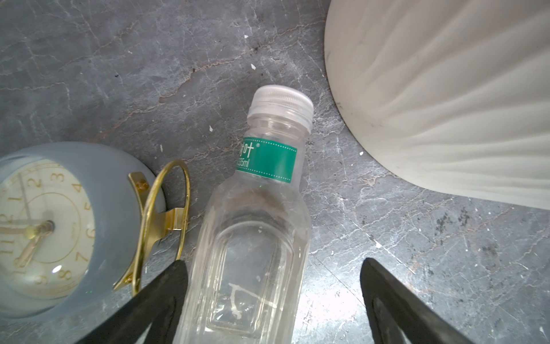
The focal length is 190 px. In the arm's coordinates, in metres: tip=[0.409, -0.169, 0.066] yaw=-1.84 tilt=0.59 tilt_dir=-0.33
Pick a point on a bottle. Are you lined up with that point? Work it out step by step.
Bottle: pixel (253, 238)
Where the gripper would land: (270, 243)
Offset right in the image ≈ -0.010 m
Offset up in the image ≈ 0.017 m
Image right, in the arm's axes = (cos(yaw), sin(yaw)) = (cos(-1.84), sin(-1.84)) = (-0.266, -0.964)
Image up, in the arm's axes = (-sin(yaw), cos(yaw)) = (0.964, -0.266)
Move = offset right × image right + offset up × image up = -0.010 × (-0.266, -0.964) + 0.017 × (0.964, -0.266) = (0.019, 0.005) m
Target = tip + move = (0.409, -0.169) + (0.019, 0.005) = (0.428, -0.164) m
Length of the move = √(0.019² + 0.005²) = 0.01965 m
Lined up (within 0.02 m)? 0.01965 < 0.02, so yes
